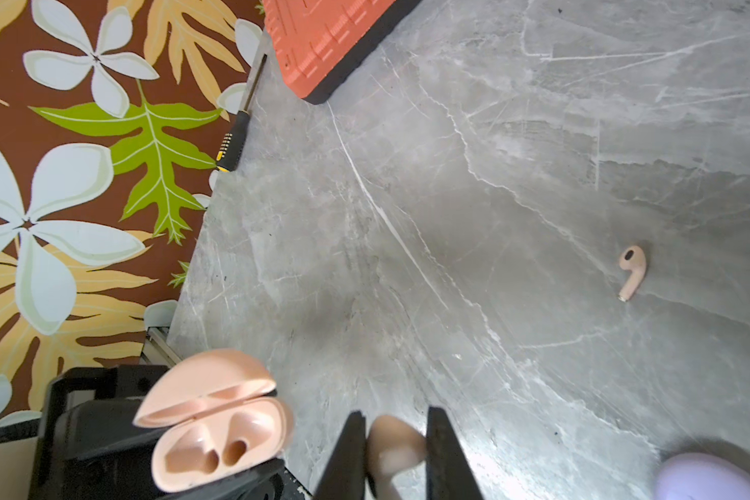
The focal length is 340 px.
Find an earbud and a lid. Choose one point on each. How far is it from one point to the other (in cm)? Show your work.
Earbud: at (634, 257), depth ≈ 21.7 cm
Lid: at (215, 379), depth ≈ 12.3 cm
Offset in the image plane ≈ 22.0 cm
Depth offset = 21.7 - 12.3 = 9.4 cm
Total distance = √(offset in the image plane² + depth offset²) = √(22.0² + 9.4²) = 23.9 cm
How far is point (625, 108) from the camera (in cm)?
24.3
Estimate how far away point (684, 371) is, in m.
0.196
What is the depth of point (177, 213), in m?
0.603
